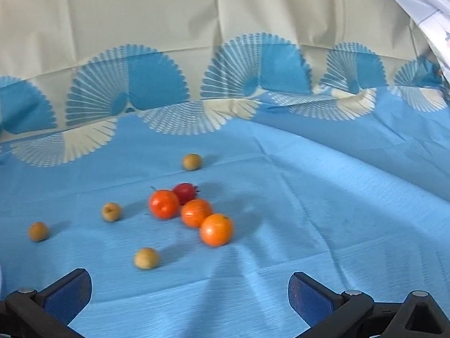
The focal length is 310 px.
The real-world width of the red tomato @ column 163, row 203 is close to 3.9cm.
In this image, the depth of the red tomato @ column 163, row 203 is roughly 37.6cm.
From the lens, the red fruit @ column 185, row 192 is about 39.6cm away.
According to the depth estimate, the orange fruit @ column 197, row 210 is 35.6cm from the camera.
